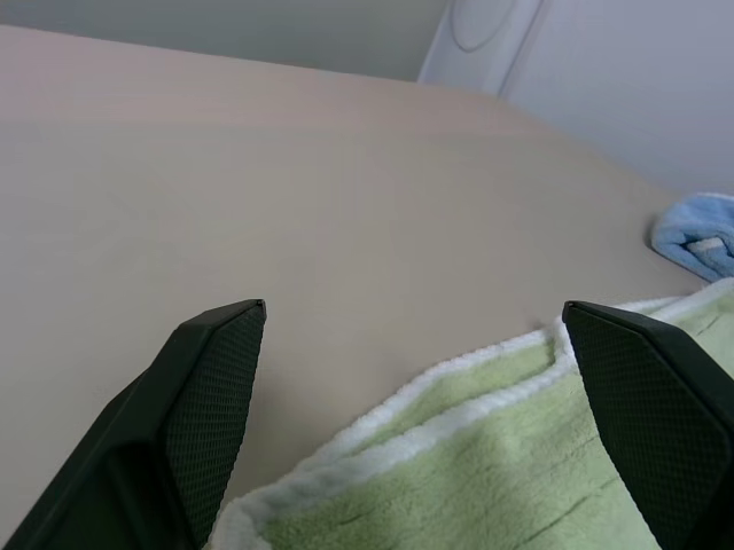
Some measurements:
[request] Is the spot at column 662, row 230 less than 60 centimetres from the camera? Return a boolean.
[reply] true
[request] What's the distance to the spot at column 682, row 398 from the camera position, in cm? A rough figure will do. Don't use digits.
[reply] six centimetres
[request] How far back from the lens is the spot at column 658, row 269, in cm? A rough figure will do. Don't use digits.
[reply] thirty-seven centimetres
